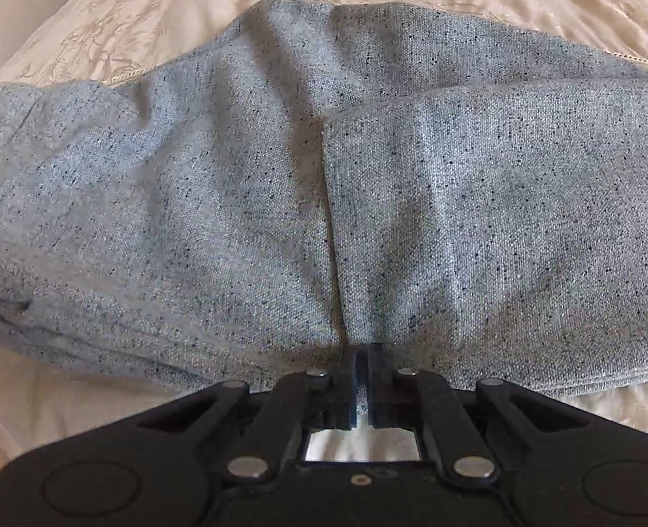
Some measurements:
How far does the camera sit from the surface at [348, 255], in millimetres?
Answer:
137 mm
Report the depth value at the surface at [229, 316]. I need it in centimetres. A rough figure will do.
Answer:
14 cm
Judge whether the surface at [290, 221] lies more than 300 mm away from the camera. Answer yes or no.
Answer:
No
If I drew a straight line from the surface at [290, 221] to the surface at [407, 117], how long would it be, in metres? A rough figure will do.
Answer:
0.06 m
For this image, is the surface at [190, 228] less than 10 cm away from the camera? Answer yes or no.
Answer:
No
